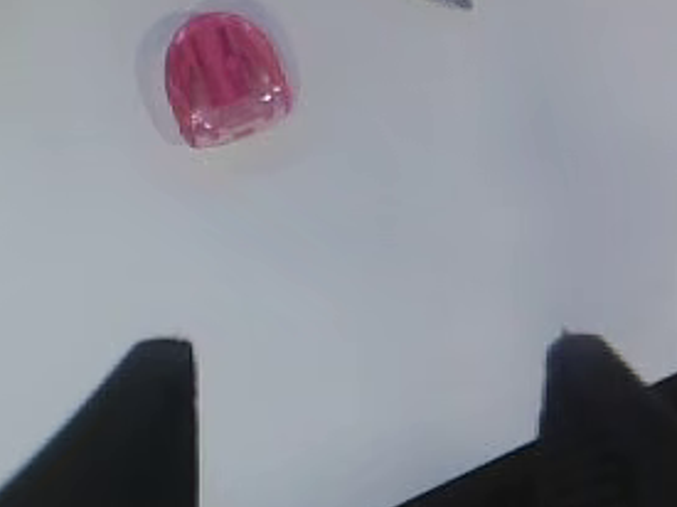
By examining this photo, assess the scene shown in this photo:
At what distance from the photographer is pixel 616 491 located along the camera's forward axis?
96 mm

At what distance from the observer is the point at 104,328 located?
0.393 metres

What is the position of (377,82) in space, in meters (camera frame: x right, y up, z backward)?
(0.013, 0.057, -0.404)

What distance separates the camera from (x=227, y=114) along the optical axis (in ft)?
1.252

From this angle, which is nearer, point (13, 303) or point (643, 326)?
point (13, 303)

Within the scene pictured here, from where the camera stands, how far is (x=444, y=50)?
0.407 m

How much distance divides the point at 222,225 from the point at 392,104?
70 millimetres

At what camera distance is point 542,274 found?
1.355 ft

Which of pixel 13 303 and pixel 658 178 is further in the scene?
pixel 658 178

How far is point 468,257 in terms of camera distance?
0.409 meters

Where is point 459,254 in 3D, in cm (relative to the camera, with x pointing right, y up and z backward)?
(4.0, 0.0, -40.9)

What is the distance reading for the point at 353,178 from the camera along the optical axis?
1.323ft

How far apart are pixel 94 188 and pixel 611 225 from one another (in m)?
0.174

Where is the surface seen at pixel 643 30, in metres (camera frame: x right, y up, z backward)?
(0.107, 0.078, -0.417)

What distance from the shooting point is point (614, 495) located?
0.096m

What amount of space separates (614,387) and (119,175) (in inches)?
11.93

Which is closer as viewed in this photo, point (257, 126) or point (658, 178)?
point (257, 126)

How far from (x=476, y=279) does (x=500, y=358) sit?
0.089 feet

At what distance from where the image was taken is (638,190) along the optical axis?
417 mm

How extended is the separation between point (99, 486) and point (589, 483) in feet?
0.132
